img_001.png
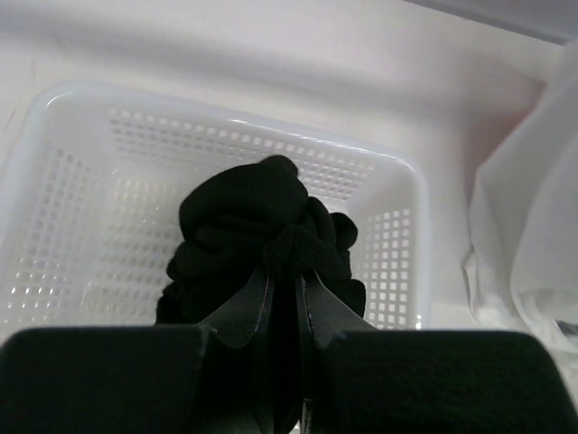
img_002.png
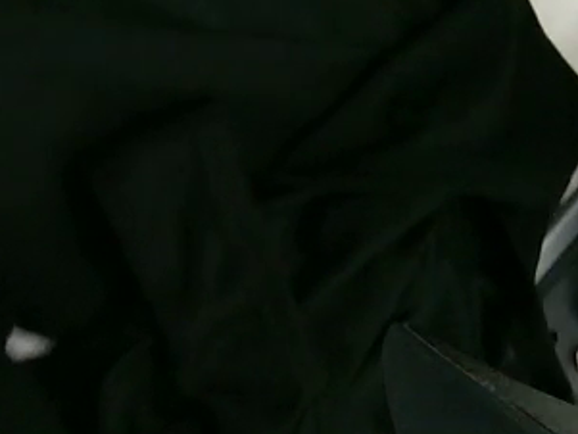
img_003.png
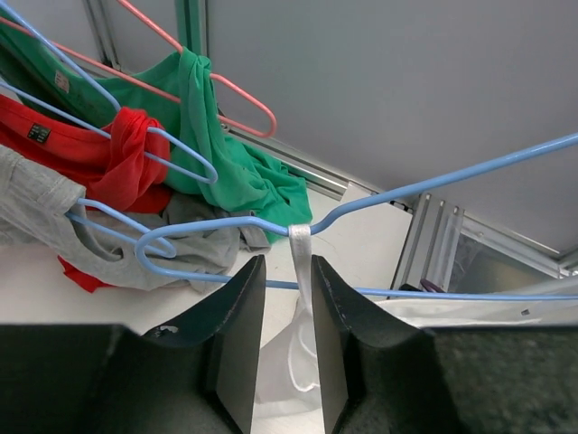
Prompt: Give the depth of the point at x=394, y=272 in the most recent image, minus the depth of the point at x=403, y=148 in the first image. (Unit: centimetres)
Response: 13.6 cm

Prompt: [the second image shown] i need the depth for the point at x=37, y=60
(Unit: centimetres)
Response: 24.1 cm

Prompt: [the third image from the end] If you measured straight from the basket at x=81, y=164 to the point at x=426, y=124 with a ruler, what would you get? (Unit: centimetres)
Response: 41.8 cm

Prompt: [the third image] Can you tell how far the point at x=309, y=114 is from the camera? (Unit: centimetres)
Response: 65.2 cm

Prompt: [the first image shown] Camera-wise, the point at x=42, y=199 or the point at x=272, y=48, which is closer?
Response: the point at x=42, y=199

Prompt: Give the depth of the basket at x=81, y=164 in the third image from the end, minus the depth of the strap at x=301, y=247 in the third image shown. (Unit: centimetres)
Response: 17.7 cm

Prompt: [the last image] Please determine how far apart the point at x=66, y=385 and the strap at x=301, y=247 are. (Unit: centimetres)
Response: 11.6 cm

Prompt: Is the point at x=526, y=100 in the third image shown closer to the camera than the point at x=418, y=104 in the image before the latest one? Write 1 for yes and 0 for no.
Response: 0

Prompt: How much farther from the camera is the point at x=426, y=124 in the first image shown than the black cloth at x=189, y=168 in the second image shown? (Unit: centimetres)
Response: 23.5 cm

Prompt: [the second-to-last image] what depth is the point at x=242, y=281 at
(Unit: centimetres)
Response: 25.1 cm

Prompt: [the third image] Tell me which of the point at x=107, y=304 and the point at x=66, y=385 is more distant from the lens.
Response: the point at x=107, y=304

